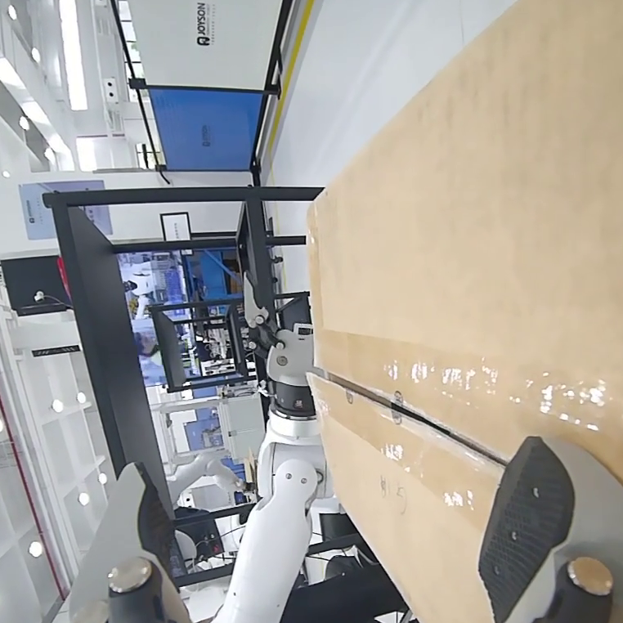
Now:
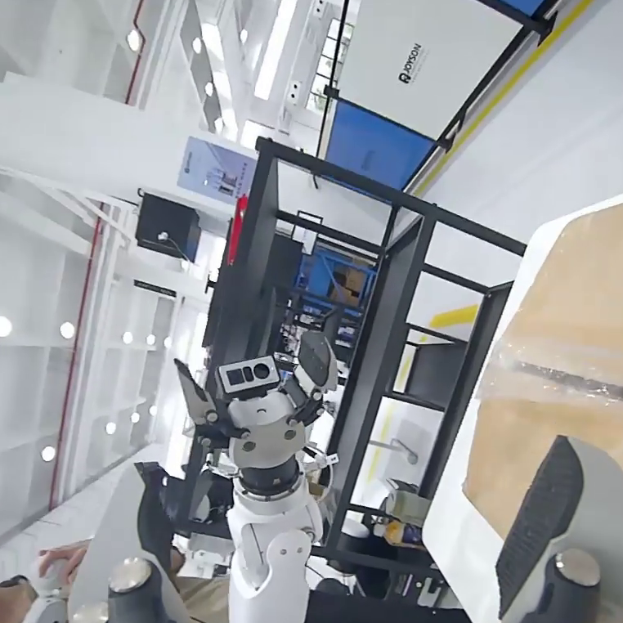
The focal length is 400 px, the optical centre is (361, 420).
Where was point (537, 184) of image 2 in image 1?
[377, 103]
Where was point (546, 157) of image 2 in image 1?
[375, 71]
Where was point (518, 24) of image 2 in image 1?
out of view
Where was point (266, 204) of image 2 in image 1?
[86, 250]
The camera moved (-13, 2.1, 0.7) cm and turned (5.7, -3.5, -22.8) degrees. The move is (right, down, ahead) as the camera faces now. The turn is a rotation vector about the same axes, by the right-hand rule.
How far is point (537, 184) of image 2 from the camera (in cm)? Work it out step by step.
In image 1: (377, 103)
Lens distortion: too large to triangulate
Estimated depth ≈ 172.2 cm
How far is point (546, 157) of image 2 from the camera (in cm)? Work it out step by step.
In image 1: (375, 71)
Lens distortion: too large to triangulate
Estimated depth ≈ 170.2 cm
